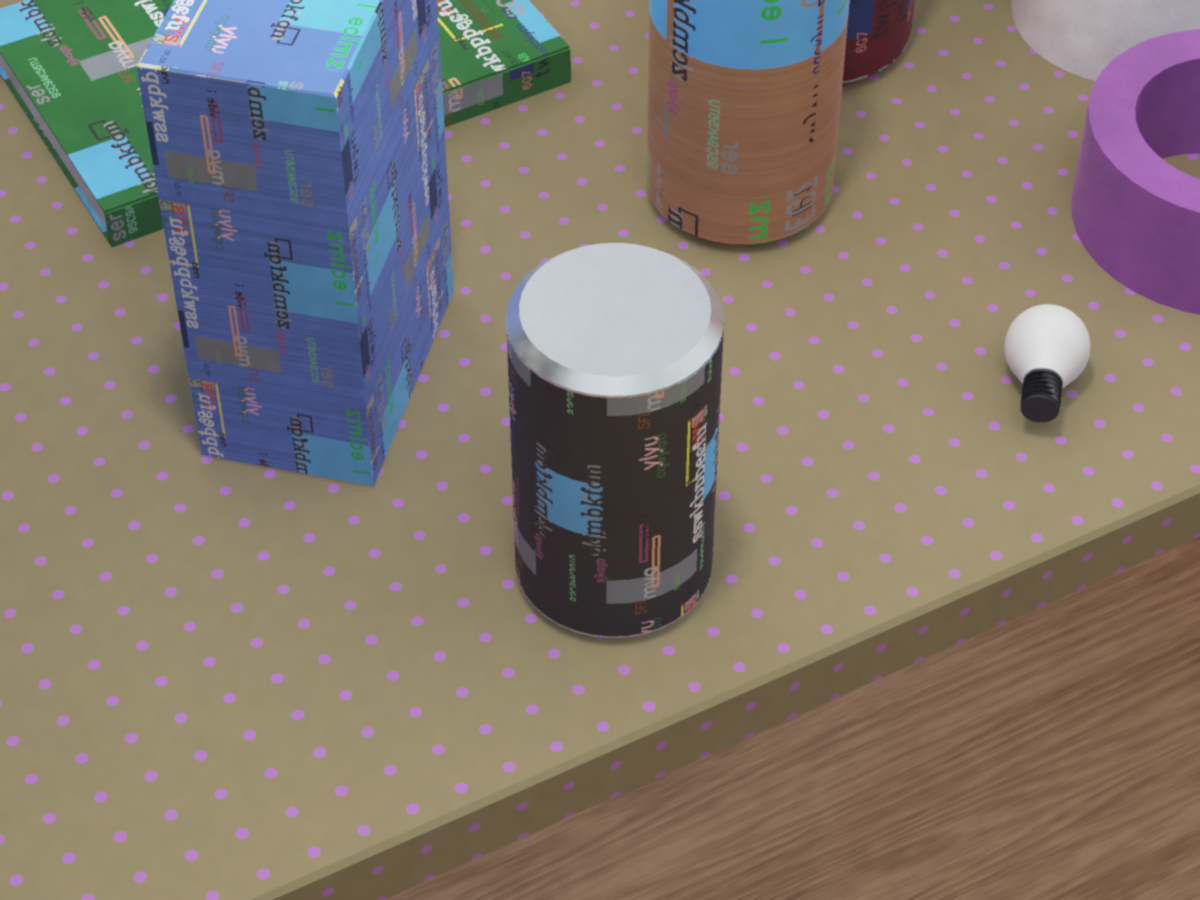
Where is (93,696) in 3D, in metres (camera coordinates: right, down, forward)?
(-0.163, 0.079, 0.828)

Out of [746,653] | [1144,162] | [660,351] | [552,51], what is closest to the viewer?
[660,351]

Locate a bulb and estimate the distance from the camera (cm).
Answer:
(1046,357), 89.9 cm

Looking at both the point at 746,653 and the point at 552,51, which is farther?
the point at 552,51

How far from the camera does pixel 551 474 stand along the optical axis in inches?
31.12

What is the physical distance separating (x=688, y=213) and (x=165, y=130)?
0.241m

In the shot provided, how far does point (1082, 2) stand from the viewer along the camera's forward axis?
1018 millimetres

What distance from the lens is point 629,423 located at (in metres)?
0.765

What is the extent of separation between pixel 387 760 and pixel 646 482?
12.3cm

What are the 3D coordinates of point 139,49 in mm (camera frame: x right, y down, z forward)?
(-184, -160, 1026)

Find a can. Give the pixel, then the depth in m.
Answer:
[614, 436], 0.769 m

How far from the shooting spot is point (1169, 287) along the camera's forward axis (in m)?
0.944

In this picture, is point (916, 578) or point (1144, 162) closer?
point (916, 578)

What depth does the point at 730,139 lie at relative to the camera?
929 mm

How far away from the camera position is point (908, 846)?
162.9 centimetres

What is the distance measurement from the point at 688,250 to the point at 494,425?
115 mm

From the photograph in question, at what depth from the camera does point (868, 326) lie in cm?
94.4

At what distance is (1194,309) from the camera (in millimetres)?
947

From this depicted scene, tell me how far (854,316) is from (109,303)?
0.905 ft
